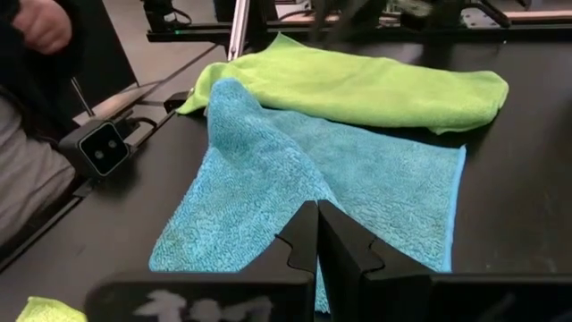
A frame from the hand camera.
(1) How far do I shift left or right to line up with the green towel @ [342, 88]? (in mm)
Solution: 60 millimetres to the right.
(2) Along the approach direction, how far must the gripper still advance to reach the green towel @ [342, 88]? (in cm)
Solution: Approximately 28.7 centimetres.
